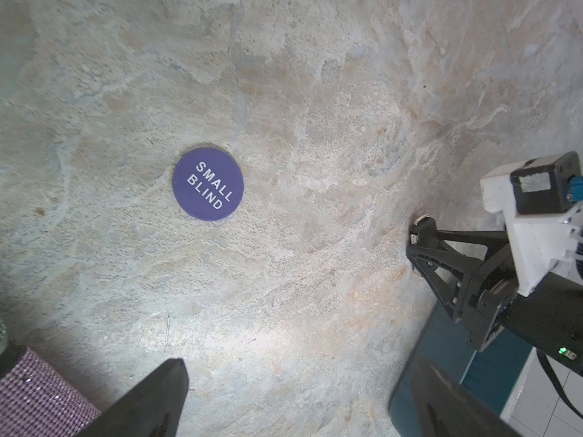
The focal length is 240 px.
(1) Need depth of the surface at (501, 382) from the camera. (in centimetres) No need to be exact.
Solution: 33 cm
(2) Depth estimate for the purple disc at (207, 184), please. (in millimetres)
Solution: 172 mm
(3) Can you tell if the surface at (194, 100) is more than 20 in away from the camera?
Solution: no
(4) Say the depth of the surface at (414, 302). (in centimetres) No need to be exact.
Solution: 30 cm
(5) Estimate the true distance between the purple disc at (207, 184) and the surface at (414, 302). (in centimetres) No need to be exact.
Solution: 27 cm
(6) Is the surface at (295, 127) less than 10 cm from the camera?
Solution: no
